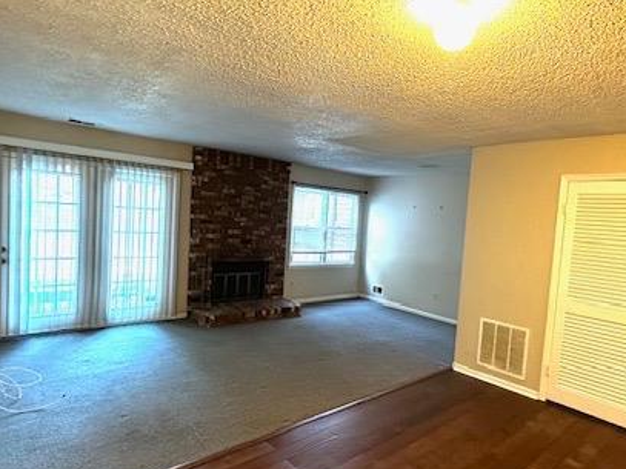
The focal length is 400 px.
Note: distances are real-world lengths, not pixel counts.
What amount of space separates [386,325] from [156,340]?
120 inches

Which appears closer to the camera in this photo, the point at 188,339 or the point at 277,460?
the point at 277,460

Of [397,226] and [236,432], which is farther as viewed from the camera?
[397,226]

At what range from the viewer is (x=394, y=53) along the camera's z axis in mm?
2011

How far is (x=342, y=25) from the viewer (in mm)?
1781

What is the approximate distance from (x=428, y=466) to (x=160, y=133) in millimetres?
4173

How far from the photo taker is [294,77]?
248 cm

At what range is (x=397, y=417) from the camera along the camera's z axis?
3.04m

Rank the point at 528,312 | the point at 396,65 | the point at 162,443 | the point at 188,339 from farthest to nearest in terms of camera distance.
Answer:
the point at 188,339, the point at 528,312, the point at 162,443, the point at 396,65

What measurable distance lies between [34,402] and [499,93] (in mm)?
3837

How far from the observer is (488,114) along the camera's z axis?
2.87 metres

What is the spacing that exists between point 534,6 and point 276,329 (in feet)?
14.9

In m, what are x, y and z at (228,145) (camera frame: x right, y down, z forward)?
(-1.04, -1.12, 5.26)

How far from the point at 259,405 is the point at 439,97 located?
8.54 feet

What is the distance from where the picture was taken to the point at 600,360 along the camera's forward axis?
3090 millimetres

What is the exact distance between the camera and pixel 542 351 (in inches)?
135

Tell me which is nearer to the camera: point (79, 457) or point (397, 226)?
point (79, 457)

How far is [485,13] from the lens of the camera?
1.52 m

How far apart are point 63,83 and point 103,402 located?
2326 millimetres

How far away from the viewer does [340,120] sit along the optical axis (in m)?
3.46

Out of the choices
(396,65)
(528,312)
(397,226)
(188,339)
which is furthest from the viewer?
(397,226)

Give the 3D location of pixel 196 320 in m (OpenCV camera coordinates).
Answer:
(-1.50, 1.14, 5.41)

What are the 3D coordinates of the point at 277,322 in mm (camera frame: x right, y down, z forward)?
(-465, 1235, 5697)
